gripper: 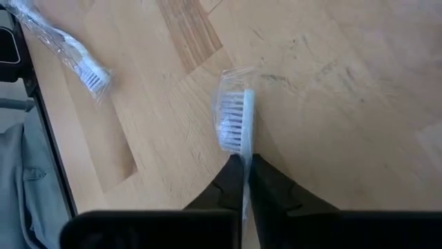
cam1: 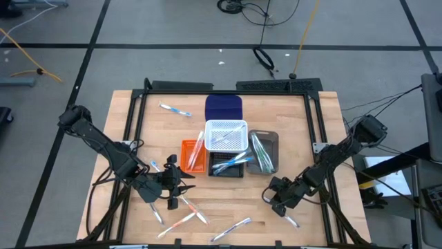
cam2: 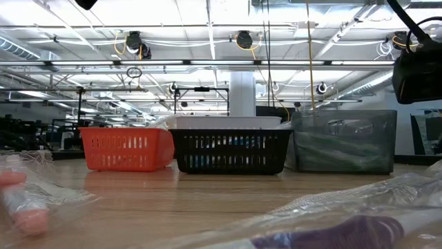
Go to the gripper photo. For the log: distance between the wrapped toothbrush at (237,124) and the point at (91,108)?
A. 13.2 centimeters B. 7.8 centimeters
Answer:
A.
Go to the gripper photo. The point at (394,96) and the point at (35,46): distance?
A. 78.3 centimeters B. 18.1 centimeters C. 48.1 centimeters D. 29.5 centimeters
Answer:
D.
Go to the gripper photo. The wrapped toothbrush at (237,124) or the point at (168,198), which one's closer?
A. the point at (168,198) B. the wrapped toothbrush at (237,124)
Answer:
B.
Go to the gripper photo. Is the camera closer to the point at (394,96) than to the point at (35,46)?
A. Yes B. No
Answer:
A.
